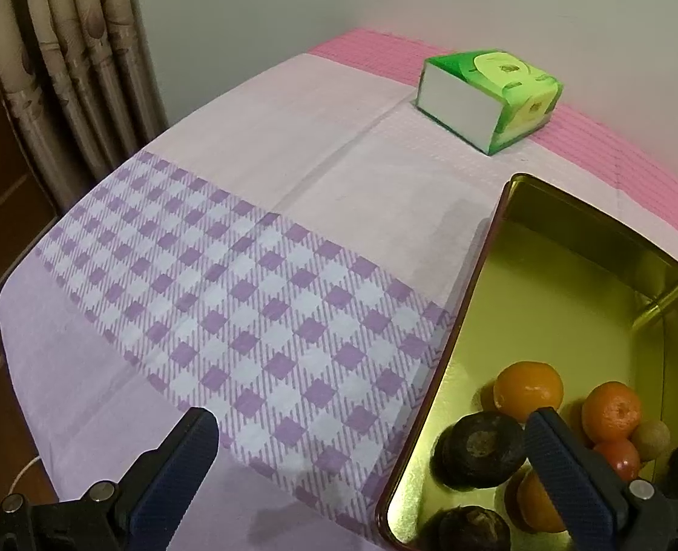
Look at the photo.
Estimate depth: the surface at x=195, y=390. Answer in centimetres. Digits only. 18.5
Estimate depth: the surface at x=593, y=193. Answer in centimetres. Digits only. 29.8
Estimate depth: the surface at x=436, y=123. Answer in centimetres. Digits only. 33.5
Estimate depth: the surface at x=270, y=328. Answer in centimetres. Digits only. 20.6
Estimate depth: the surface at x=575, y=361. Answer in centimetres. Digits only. 19.7
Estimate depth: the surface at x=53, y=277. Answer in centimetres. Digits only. 22.4
